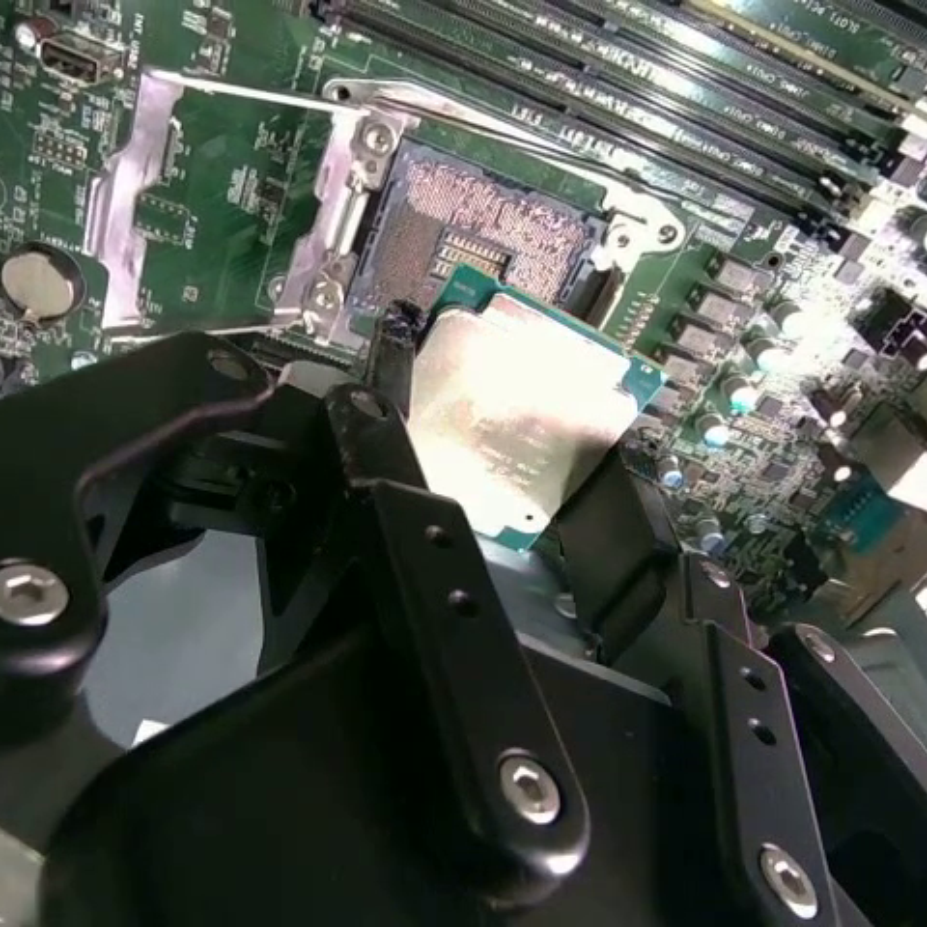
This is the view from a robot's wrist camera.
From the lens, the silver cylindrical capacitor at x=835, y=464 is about 24.4 centimeters away.
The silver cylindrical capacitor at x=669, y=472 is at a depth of 24.8 centimeters.
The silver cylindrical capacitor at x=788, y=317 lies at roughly 22.0 centimeters from the camera.
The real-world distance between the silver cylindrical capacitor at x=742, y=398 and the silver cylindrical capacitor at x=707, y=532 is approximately 5.5 centimeters.
